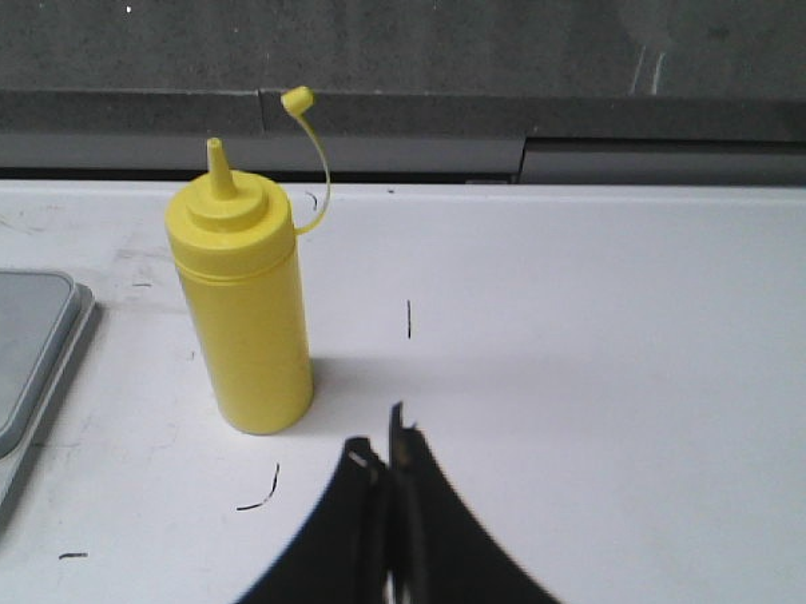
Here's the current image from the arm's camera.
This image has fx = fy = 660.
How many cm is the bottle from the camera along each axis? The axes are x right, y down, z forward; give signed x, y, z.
[-6.6, -3.6, 30.5]
